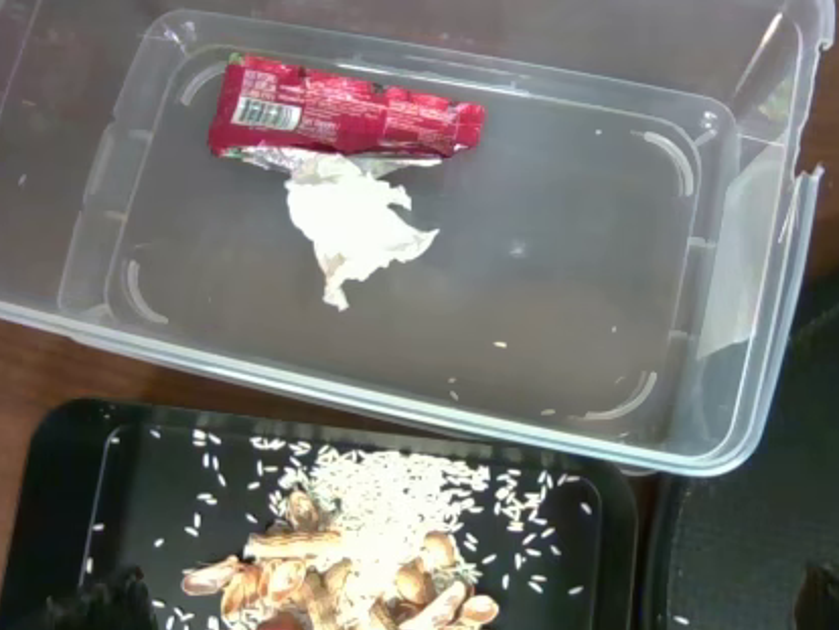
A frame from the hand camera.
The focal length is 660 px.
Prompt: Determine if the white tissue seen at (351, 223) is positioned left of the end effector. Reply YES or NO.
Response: YES.

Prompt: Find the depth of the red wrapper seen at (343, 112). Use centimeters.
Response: About 34 centimeters.

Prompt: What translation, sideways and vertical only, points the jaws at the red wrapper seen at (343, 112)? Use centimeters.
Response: Left: 7 centimeters, then up: 4 centimeters.

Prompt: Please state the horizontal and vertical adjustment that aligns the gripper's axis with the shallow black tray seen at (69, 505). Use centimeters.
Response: Left: 20 centimeters, then down: 13 centimeters.

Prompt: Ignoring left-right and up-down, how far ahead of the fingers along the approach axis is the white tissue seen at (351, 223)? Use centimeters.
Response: About 23 centimeters.

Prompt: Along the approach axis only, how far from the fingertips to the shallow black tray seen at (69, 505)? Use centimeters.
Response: About 18 centimeters.

